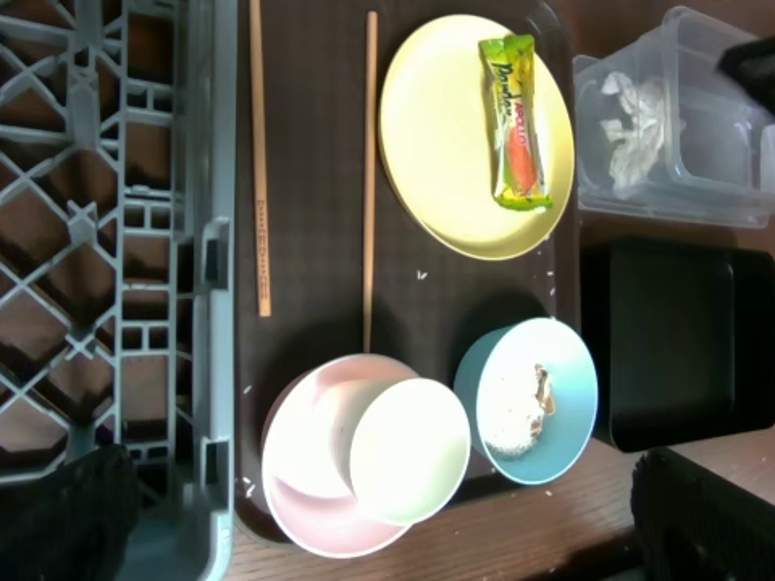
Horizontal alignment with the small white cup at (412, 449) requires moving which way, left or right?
Right.
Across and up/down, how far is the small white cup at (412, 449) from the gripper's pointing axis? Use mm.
18 mm to the right; 133 mm down.
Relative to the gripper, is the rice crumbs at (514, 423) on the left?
Nope.
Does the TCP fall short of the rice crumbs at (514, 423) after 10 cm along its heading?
Yep.
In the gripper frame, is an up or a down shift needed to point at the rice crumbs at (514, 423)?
Down.
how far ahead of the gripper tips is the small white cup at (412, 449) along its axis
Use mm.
150 mm.
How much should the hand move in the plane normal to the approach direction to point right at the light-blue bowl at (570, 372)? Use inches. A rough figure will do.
6 in to the right; 7 in down.
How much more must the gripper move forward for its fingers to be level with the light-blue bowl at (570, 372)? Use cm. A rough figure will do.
28 cm.
